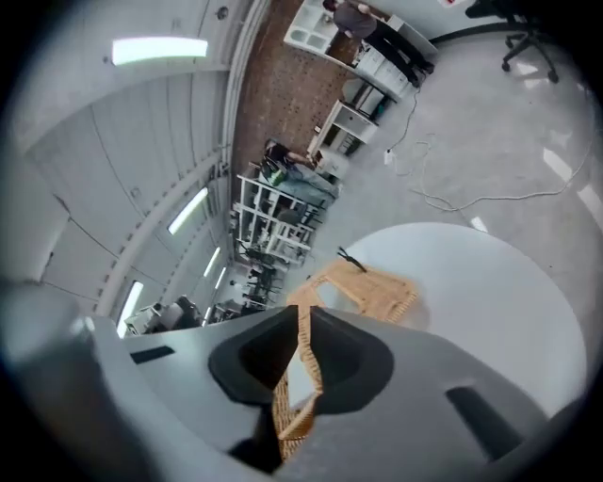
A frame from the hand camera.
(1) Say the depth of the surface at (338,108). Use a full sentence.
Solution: The camera sees the surface at (338,108) at a depth of 1.65 m.
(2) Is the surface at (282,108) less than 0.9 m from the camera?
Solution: no
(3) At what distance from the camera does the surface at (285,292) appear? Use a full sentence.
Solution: The range from the camera to the surface at (285,292) is 3.34 m.
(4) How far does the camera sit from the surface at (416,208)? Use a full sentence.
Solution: The range from the camera to the surface at (416,208) is 0.84 m.
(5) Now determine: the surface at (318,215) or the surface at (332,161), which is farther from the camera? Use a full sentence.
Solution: Looking at the surface at (318,215) and the surface at (332,161), the one further back is the surface at (318,215).
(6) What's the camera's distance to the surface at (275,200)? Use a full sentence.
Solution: The depth of the surface at (275,200) is 3.38 m.
